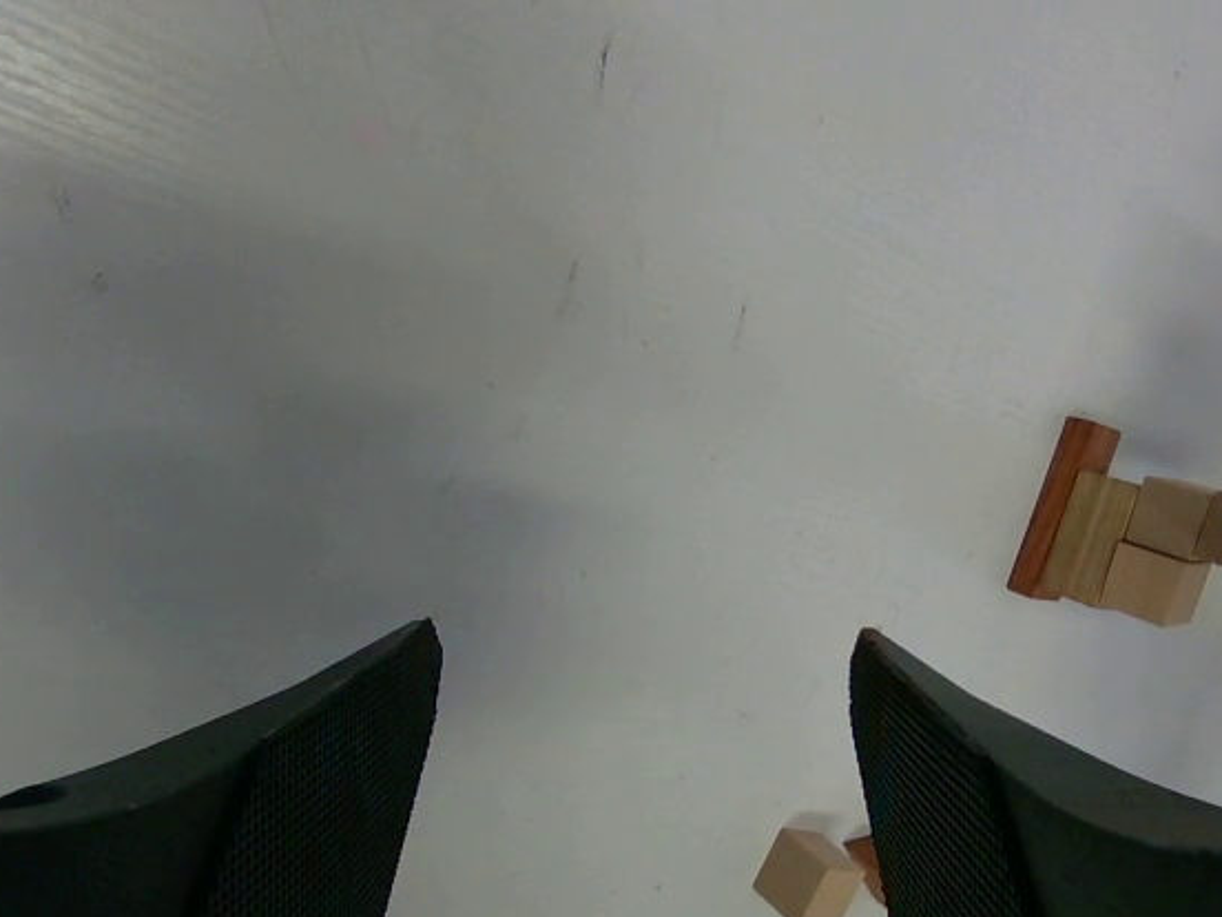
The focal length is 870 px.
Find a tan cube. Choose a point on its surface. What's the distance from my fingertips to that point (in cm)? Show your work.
Where the fingertips would meet: at (637, 640), depth: about 14.9 cm
Tan cube: at (811, 880), depth: about 36.3 cm
Ahead = object depth - fingertip depth = 36.3 - 14.9 = 21.4 cm
Right of the fingertips: about 6.4 cm
Down from the fingertips: about 12.7 cm
Distance = sqrt(ahead^2 + right^2 + down^2) = sqrt(21.4^2 + 6.4^2 + 12.7^2) = 25.7 cm
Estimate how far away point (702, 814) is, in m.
0.346
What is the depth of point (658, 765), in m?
0.321
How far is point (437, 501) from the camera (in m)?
0.237
